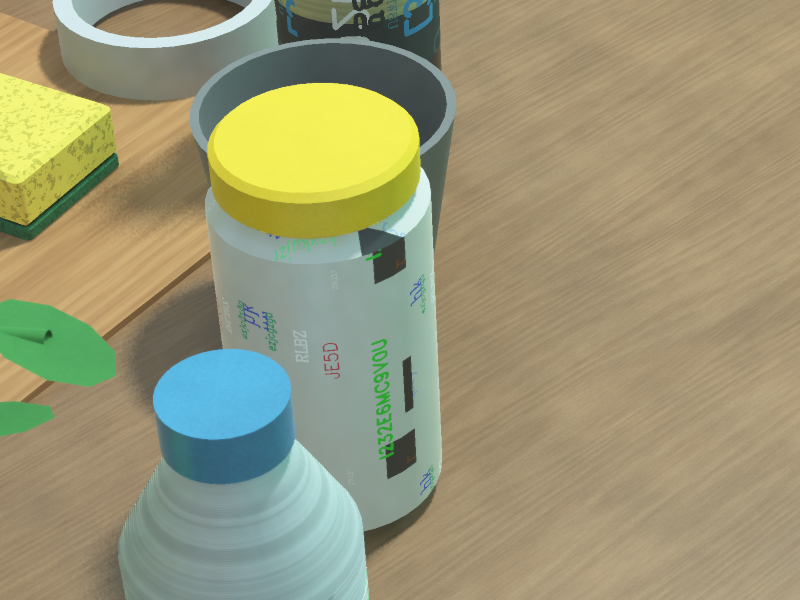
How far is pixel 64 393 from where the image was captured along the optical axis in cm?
66.4

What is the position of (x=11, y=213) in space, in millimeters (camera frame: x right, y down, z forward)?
(-139, -31, 721)

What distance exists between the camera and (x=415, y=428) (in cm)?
58.8

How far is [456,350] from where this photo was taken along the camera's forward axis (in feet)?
2.207

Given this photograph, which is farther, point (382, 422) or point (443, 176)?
point (443, 176)

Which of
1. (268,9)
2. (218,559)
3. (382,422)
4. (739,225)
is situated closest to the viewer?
(218,559)

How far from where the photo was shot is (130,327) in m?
0.690

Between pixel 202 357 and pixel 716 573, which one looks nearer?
pixel 202 357

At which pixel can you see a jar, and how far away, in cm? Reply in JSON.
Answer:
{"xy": [334, 279], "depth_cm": 54.0}

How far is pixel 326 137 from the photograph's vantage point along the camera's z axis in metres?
0.548

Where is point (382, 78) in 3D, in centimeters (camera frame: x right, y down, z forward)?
(-0.6, -7.4, 67.2)

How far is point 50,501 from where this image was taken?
62.4 centimetres

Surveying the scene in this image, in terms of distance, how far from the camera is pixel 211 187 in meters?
0.553

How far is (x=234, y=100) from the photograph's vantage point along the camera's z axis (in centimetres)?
66.4

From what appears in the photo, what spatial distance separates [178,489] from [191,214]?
11.97 inches

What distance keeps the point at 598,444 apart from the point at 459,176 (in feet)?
0.510

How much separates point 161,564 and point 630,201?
33.3 centimetres

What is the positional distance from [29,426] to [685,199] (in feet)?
1.262
